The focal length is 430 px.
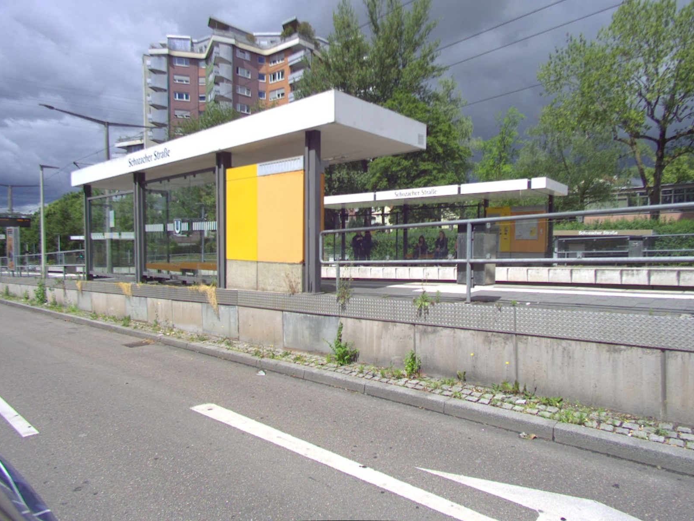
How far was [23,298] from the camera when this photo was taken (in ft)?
57.7

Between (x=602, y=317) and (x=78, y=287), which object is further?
(x=78, y=287)

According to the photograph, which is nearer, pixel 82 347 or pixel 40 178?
pixel 82 347

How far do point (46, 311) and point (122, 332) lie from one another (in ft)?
19.0

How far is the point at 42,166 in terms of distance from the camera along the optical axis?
15.8 m

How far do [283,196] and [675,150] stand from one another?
27078 mm

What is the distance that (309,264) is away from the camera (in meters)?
6.29

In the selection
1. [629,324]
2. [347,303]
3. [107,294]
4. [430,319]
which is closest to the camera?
[629,324]

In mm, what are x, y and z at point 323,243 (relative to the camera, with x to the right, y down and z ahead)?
(-335, -232, 6203)

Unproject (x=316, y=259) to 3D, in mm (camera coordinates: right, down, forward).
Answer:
(-442, -16, 6234)

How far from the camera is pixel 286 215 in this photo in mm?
6563

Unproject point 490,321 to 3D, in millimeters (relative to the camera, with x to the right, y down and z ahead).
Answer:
(1455, 600, 4391)

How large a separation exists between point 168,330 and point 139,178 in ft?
12.3

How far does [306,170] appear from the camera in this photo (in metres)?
6.32

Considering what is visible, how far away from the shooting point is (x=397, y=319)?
521 cm

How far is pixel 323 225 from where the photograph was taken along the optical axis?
258 inches

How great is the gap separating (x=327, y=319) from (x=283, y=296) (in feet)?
3.11

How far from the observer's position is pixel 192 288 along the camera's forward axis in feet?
27.5

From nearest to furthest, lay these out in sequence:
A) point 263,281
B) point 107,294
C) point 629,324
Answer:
point 629,324 < point 263,281 < point 107,294

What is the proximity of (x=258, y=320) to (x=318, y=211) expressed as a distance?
207 centimetres

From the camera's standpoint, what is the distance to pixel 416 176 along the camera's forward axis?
36286 millimetres

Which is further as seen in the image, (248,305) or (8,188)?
(8,188)

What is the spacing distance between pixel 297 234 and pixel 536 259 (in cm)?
341
